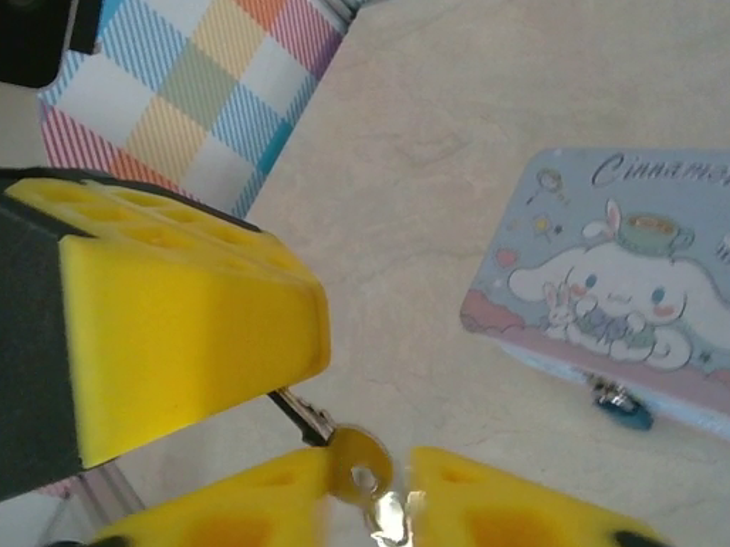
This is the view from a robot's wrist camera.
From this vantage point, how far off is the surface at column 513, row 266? around 13.1 in
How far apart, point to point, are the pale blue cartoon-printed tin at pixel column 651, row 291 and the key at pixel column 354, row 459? around 9.0 in
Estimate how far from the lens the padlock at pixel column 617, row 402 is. around 11.8 in
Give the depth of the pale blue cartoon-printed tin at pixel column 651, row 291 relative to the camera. around 10.7 in
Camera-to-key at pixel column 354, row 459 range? around 3.7 in
